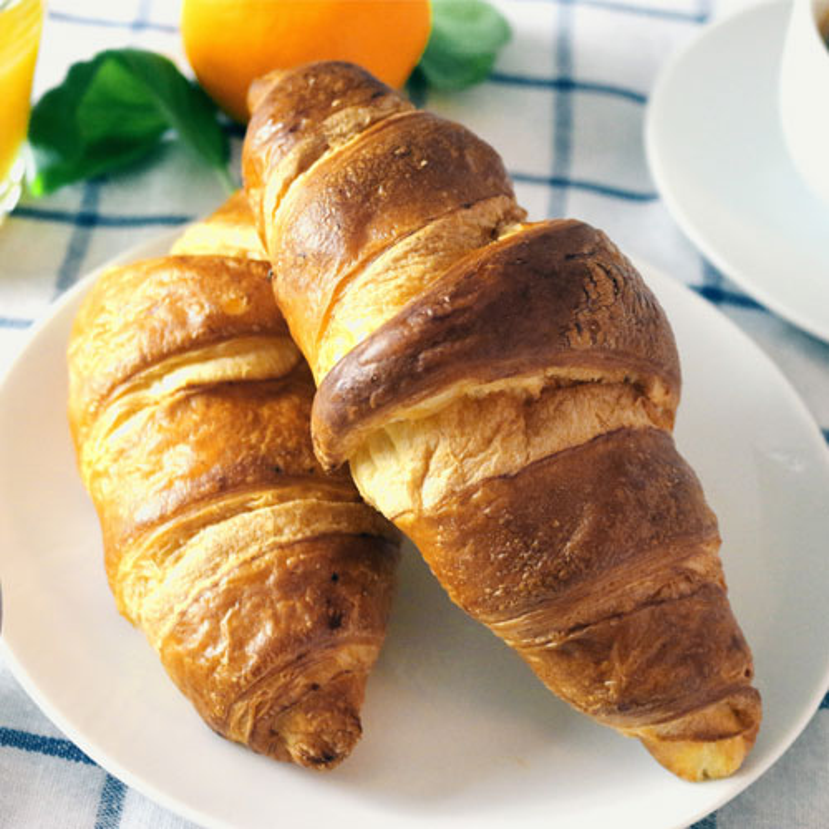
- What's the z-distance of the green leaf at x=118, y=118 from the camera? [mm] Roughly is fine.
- Looking through the camera, the green leaf at x=118, y=118 is about 445 mm away.
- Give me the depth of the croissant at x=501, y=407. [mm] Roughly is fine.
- The camera sees the croissant at x=501, y=407 at a depth of 304 mm.
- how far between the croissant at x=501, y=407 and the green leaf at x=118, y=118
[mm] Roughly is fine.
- The segment joining the croissant at x=501, y=407 and the green leaf at x=118, y=118 has a length of 186 mm.
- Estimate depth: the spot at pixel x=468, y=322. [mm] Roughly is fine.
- The distance between the camera and the spot at pixel x=468, y=322 comes out to 297 mm.
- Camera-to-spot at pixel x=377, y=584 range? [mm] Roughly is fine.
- From the lens, the spot at pixel x=377, y=584 is about 326 mm away.
